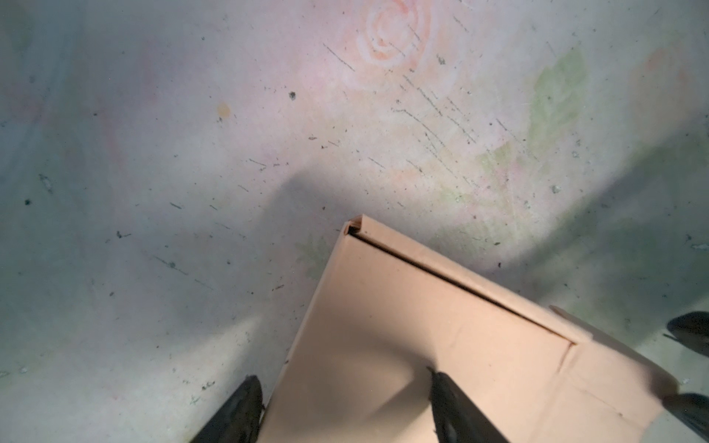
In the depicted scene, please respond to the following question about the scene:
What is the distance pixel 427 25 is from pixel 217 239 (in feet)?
0.449

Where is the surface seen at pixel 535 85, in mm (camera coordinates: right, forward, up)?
(95, 125, 71)

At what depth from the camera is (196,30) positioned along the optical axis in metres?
0.109

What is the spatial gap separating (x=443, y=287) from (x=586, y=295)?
0.374 ft

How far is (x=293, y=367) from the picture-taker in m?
0.084

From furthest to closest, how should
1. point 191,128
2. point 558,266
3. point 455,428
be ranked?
point 558,266
point 191,128
point 455,428

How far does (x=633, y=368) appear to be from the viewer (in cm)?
10.5

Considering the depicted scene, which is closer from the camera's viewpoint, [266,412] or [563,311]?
[266,412]

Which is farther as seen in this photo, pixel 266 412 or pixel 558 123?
pixel 558 123

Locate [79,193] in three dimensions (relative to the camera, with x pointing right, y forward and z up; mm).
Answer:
(-119, 111, 19)

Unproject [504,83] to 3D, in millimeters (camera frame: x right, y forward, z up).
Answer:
(78, 123, 71)

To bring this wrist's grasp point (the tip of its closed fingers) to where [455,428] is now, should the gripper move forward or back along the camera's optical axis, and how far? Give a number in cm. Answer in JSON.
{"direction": "back", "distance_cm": 2.3}

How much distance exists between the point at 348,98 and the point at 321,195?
4.5 cm

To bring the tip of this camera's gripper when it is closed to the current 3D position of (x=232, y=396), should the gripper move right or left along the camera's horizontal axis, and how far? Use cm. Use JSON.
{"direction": "left", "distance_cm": 3.7}

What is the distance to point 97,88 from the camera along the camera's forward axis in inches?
4.22

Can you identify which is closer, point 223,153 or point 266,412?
point 266,412

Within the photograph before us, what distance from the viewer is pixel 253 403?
0.083 meters

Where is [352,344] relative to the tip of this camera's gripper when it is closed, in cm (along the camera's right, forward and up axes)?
(0.2, -1.0, 1.6)

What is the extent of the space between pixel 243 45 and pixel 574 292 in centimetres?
20.6

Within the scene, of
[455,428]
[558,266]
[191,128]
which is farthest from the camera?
[558,266]

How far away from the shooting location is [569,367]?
3.89 inches

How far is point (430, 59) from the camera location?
0.119 m

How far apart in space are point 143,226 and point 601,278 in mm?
239

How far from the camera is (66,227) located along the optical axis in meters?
0.112

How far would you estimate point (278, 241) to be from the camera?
12.1cm

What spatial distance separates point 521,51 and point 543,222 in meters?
0.081

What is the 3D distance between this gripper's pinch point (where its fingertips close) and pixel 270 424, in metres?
0.030
